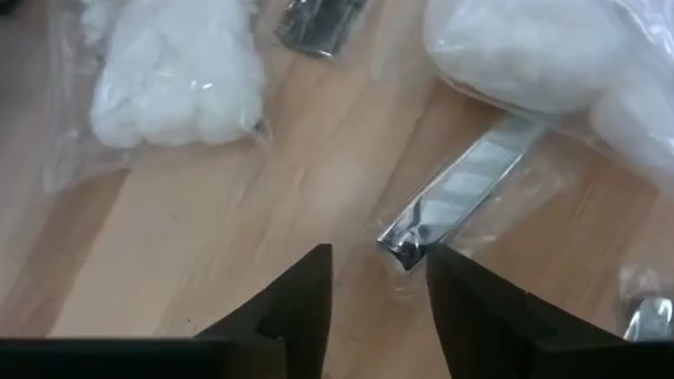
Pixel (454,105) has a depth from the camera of 13.0 cm.
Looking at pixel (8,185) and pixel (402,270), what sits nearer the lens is pixel (402,270).
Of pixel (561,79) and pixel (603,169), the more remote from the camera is pixel (603,169).
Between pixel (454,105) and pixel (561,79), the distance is 3.8 cm.
